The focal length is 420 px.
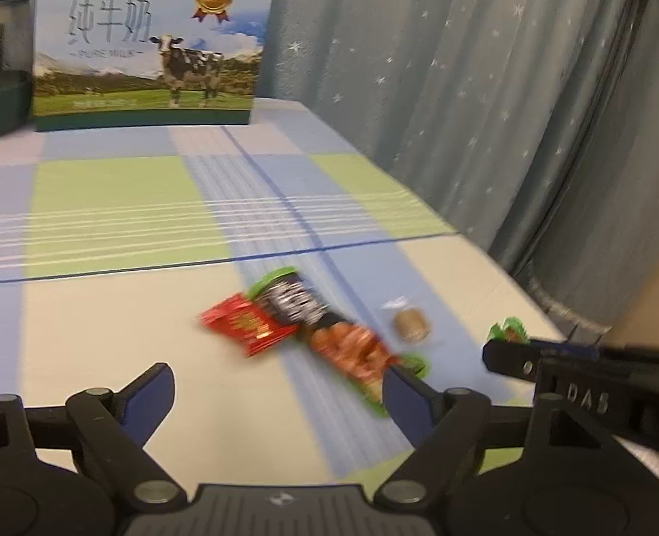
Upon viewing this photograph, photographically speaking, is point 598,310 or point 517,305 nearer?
point 517,305

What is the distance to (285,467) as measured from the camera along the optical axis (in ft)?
0.616

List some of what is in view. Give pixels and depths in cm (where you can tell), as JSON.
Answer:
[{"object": "small clear-wrapped brown candy", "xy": [412, 326]}, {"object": "milk carton box", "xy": [153, 58], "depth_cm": 41.2}, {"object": "long sausage snack pack", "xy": [337, 343], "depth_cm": 23.8}, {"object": "red snack packet", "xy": [248, 323], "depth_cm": 23.8}, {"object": "desk", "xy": [110, 340], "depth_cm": 21.5}]

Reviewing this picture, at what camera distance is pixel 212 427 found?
19.5cm

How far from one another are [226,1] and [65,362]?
0.423 m

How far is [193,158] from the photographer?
0.413 metres

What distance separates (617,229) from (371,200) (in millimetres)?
937

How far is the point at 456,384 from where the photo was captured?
263 millimetres

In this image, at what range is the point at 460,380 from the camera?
0.266m

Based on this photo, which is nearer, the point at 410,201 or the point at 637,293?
the point at 410,201

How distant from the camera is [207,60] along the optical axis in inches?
17.55

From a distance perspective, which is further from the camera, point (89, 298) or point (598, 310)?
point (598, 310)

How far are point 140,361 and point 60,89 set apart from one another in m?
0.360

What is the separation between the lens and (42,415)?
7.8 centimetres

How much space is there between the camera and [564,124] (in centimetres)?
109.5

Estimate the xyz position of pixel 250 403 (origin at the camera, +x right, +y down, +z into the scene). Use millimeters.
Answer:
(-41, 71, 212)

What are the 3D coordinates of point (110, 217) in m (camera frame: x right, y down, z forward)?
(-0.172, -0.040, 0.301)

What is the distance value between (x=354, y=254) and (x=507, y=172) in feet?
2.908
